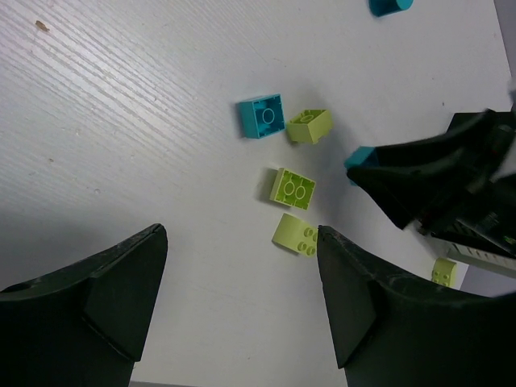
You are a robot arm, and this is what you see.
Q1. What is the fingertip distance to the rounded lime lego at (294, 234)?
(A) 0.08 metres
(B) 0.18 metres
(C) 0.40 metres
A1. B

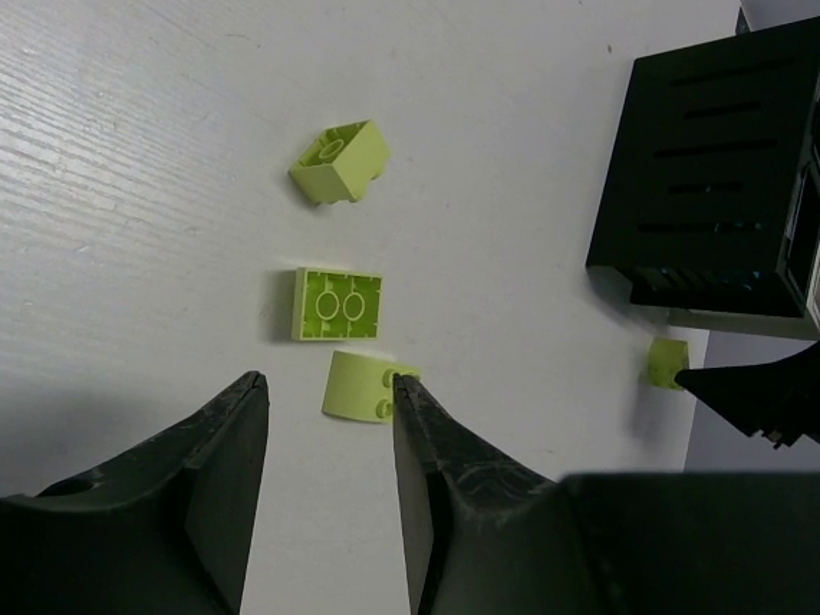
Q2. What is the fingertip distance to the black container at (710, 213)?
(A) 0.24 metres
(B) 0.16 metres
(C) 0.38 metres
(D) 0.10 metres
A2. C

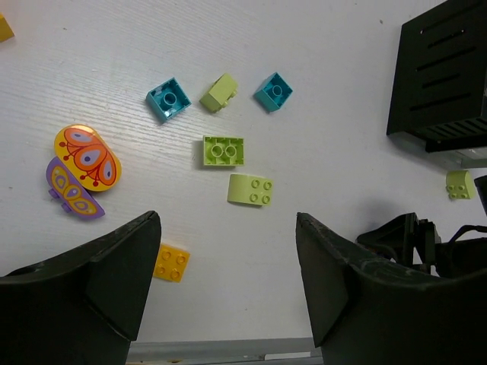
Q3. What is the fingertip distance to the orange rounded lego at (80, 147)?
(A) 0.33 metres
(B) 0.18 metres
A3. B

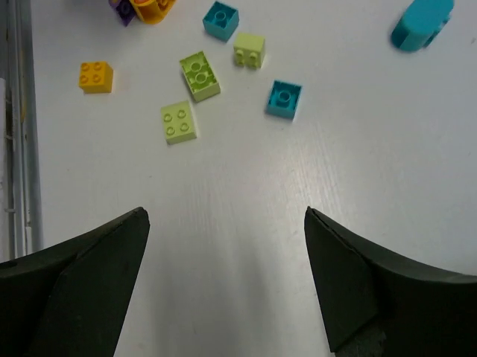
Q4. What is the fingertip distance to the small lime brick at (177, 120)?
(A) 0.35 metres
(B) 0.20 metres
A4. B

